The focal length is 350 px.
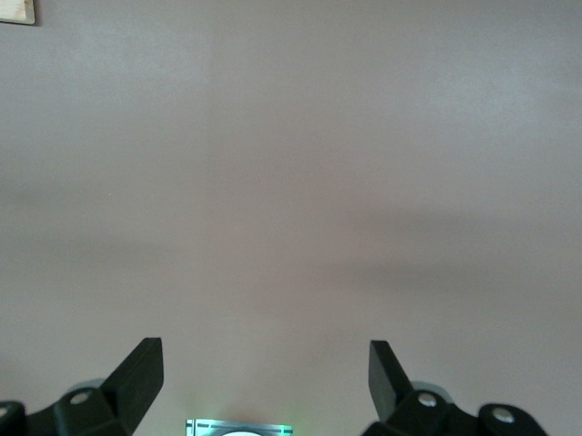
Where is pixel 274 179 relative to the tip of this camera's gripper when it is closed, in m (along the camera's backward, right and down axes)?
(-0.358, -0.018, -0.119)

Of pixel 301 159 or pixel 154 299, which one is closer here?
pixel 301 159

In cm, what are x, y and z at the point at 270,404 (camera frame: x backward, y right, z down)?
(-62.0, -4.0, 32.9)

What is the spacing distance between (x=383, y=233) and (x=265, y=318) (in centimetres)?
23.4

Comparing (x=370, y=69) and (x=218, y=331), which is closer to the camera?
(x=370, y=69)

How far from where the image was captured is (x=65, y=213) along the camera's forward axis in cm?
52.9

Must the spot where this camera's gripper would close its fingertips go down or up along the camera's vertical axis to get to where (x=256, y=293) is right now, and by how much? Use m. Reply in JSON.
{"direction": "down", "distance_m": 0.060}

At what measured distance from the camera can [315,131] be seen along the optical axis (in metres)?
0.51

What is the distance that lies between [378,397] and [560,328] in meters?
0.64

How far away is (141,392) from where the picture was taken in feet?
0.42

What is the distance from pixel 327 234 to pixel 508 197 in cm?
28.3

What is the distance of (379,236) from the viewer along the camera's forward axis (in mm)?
547

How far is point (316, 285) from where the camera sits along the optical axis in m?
0.56

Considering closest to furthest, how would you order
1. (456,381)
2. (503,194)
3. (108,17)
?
(108,17), (503,194), (456,381)

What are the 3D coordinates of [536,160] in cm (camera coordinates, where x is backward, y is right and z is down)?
(-52.2, 36.5, -8.9)

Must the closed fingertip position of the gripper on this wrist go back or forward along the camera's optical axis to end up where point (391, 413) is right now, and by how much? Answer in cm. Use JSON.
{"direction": "back", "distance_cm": 5.3}

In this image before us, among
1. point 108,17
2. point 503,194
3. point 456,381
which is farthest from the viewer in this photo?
point 456,381

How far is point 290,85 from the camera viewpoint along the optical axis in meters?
0.49

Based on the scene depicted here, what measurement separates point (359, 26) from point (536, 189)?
360mm

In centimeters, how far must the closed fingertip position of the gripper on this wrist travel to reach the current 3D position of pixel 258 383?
50.2

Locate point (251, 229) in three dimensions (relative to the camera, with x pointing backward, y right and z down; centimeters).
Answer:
(-54.1, -6.4, 1.5)

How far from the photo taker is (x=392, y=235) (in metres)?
0.55

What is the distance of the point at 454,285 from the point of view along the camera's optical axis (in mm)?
570

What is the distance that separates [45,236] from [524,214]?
74.1 centimetres

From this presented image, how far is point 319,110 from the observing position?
49.9 cm

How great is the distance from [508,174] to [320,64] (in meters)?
0.33

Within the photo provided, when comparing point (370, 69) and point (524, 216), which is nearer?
point (370, 69)
